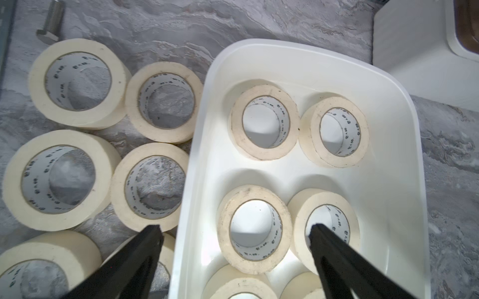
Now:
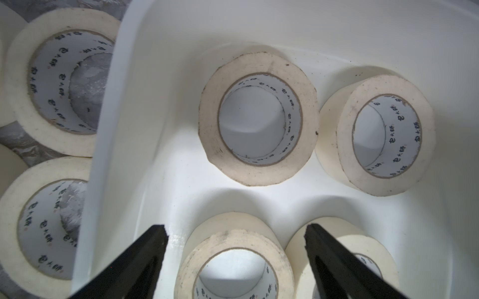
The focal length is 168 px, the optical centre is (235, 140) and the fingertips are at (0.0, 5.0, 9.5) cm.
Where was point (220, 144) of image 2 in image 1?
[244, 135]
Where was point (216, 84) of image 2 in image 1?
[241, 101]
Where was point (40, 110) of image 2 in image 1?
[143, 115]
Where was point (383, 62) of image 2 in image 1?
[334, 90]
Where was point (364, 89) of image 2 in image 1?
[323, 104]
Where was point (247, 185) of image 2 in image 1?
[260, 159]
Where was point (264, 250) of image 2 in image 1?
[272, 201]
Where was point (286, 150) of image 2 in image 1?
[282, 140]
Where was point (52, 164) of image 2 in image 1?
[148, 146]
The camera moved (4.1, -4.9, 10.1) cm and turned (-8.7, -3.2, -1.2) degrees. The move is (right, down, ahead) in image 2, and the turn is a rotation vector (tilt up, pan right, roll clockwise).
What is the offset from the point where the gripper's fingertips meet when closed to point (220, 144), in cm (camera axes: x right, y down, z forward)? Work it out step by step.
Match in image 1: (244, 135)
Lens distortion: small
With the camera's turn undone = (244, 135) rotated by (8.7, 3.2, 1.2) degrees = (254, 109)
Disparity in y = 109 - 144 = -35 px
Pixels from centre = 109 - 140 = -31 px
Depth = (focal length * move down - pixels from centre * move ahead) / disparity = (168 * (-4.9) - (-31) * 10.1) / (-35) = (-823.2 - (-313.1)) / (-35) = -510.1 / (-35) = 14.6 cm
Right of the camera = (x - centre x) * depth / focal length = (220 - 235) * 14.6 / 168 = -1.3 cm
Down from the camera = (y - centre y) * depth / focal length = (144 - 140) * 14.6 / 168 = 0.3 cm
Offset = (right, down, depth) - fingertips = (-1.3, 0.3, 14.6) - (0.0, 5.0, 9.5) = (-1.3, -4.7, 5.1) cm
Would closing now pinch that exact spot? no
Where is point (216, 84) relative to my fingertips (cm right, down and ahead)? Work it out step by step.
Match in image 1: (241, 101)
Lens distortion: small
With the camera's turn undone = (241, 101) rotated by (8.7, 3.2, 1.2) degrees = (252, 73)
Disparity in x = 252 - 216 = 36 px
Pixels from centre = 252 - 235 = 17 px
Depth = (focal length * move right - pixels from centre * move ahead) / disparity = (168 * 4.1 - 17 * 10.1) / 36 = (688.8 - 171.7) / 36 = 517.1 / 36 = 14.4 cm
Right of the camera: about -1.7 cm
Down from the camera: about -4.5 cm
Offset = (right, down, depth) - fingertips = (-1.7, -4.5, 14.4) - (0.0, 5.0, 9.5) = (-1.7, -9.5, 4.9) cm
Would closing now pinch that exact spot? no
